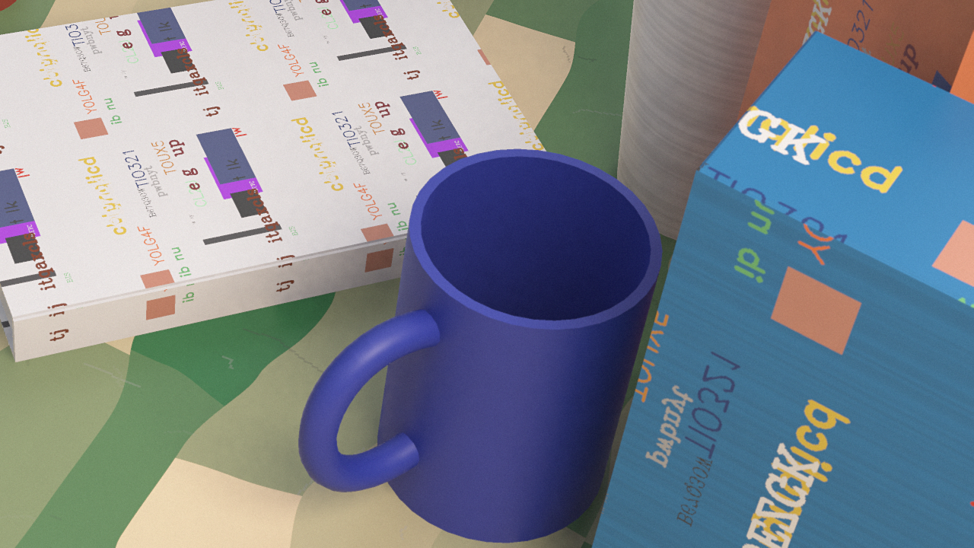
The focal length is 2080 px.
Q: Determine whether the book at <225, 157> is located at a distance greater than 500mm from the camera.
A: yes
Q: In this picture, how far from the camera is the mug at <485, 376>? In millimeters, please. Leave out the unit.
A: 528
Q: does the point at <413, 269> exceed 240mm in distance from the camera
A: yes
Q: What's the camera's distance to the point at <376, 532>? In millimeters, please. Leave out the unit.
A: 571
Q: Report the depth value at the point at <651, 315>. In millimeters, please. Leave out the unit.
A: 644
